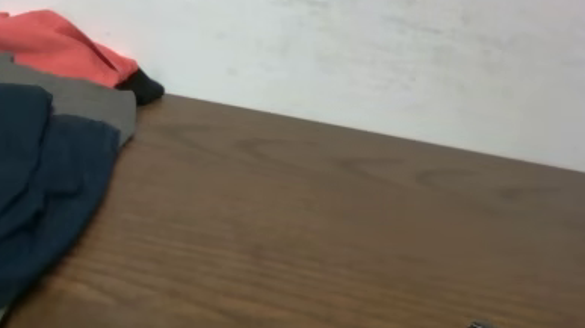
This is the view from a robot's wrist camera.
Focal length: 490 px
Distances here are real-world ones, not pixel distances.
Distance (the point at (x=23, y=138), the point at (x=490, y=248))	427 millimeters.
Distance (the point at (x=333, y=55), the point at (x=34, y=0))	350 millimeters.
Distance (the point at (x=195, y=215), the point at (x=445, y=64))	379 millimeters.
the point at (x=195, y=215)/the point at (x=490, y=248) closer to camera	The point at (x=195, y=215).
closest to lens, the point at (x=23, y=138) or the point at (x=445, y=64)	The point at (x=23, y=138).
